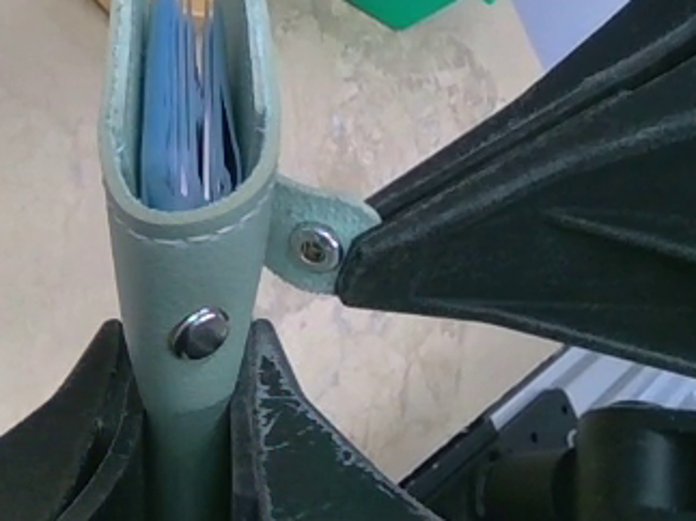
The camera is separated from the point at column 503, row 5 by 743 mm.
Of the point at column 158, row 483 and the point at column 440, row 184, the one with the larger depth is the point at column 440, row 184.
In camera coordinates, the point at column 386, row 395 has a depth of 564 mm.
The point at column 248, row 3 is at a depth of 110 mm.
